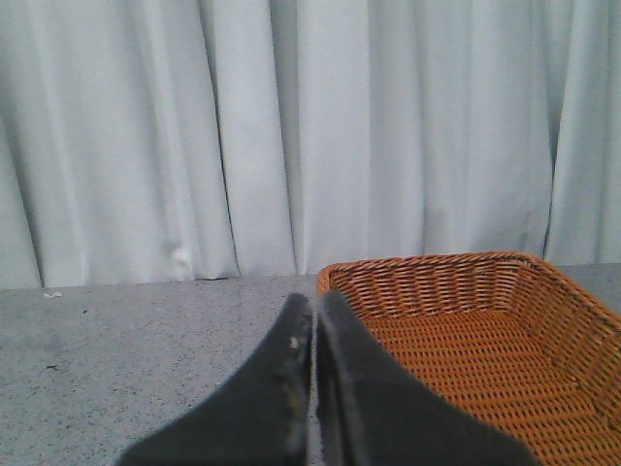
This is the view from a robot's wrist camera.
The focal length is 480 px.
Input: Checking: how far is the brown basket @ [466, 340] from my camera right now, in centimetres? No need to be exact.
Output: 47
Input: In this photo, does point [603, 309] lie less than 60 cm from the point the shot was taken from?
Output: yes
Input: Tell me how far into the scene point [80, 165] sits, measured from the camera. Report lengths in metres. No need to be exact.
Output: 0.65
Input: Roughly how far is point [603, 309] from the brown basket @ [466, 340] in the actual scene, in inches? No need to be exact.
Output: 5
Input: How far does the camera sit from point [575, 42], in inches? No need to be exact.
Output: 23
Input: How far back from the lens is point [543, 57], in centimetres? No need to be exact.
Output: 61
